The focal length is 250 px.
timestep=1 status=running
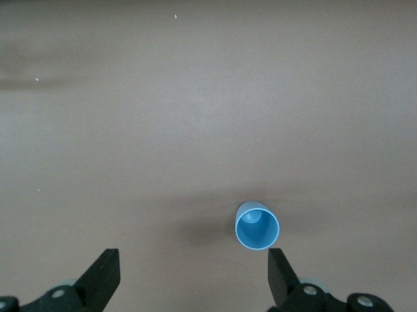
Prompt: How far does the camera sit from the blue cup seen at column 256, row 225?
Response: 54.1 centimeters.

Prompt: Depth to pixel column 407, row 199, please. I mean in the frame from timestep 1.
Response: 53.6 centimeters.

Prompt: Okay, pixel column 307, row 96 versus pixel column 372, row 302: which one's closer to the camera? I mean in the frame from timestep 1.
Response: Pixel column 372, row 302.

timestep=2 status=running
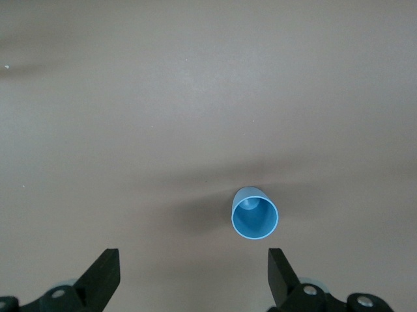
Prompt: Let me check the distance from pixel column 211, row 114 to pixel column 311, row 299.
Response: 42.3 centimeters.

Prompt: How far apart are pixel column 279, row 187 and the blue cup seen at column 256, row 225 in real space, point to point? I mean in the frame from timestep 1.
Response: 9.7 centimeters.

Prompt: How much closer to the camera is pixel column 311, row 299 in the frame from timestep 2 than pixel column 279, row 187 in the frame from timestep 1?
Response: 44.7 centimeters.

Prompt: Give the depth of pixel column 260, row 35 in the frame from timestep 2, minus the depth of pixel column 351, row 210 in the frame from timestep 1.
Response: -7.8 centimeters.

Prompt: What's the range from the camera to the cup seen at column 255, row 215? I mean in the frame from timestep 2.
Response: 50.6 centimeters.

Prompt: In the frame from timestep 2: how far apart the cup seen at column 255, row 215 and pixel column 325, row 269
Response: 20.9 centimeters.

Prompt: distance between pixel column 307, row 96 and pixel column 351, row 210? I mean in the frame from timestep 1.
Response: 26.3 centimeters.

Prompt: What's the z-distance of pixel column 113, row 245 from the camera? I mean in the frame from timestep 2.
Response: 55.2 centimeters.

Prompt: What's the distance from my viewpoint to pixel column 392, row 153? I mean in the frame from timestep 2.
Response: 49.6 centimeters.

